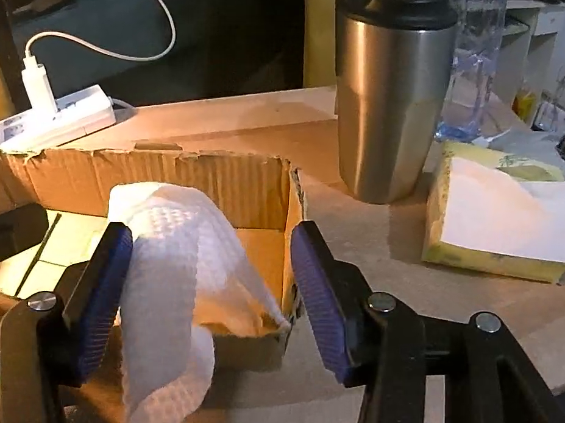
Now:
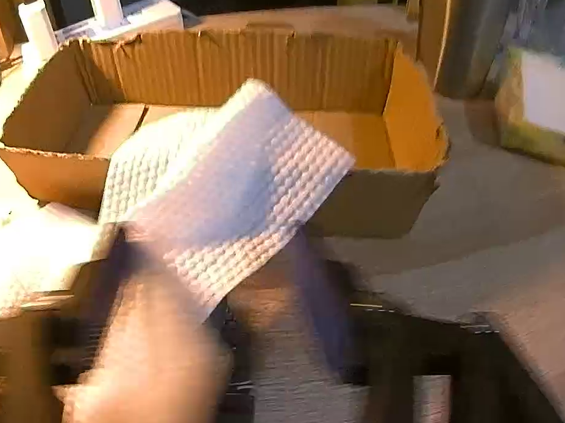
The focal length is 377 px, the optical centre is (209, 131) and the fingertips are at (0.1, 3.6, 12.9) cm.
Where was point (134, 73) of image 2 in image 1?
[45, 183]
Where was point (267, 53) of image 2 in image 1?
[157, 172]
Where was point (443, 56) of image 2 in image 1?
[362, 163]
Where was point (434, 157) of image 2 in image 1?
[290, 313]
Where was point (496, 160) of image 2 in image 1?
[414, 280]
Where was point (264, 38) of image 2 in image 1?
[153, 159]
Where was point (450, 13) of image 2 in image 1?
[366, 119]
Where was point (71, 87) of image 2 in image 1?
out of view
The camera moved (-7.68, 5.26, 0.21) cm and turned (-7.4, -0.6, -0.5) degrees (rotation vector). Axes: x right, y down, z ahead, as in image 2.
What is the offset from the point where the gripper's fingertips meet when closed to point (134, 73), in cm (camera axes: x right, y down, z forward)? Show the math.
Same point in image 1: (45, 183)
Lens distortion: too large to triangulate
Depth by eye: about 30.4 cm
Right of the camera: about -6.2 cm
Down from the camera: about -4.8 cm
Offset = (right, down, depth) - fingertips = (-6.2, -4.8, 30.4) - (0.1, 3.6, 12.9) = (-6.3, -8.4, 17.5) cm
If I closed now, would that point be between the fingertips? no
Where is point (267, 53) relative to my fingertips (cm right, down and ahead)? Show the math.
Same point in image 1: (157, 172)
Lens distortion: small
Without the rotation = (157, 172) rotated by (7.4, 0.6, 0.5) degrees = (161, 123)
Parallax in x = 161 - 267 = -106 px
Pixels from centre = 161 - 209 = -48 px
Depth = (focal length * move right - pixels from centre * move ahead) / parallax = (377 * (-7.68) - (-48) * 0.21) / (-106) = (-2895.36 - (-10.08)) / (-106) = -2885.28 / (-106) = 27.2 cm
Right of the camera: about 4.3 cm
Down from the camera: about -5.8 cm
Offset = (right, down, depth) - fingertips = (4.3, -5.8, 27.2) - (0.1, 3.6, 12.9) = (4.2, -9.4, 14.3) cm
If I closed now, would that point be between the fingertips? no
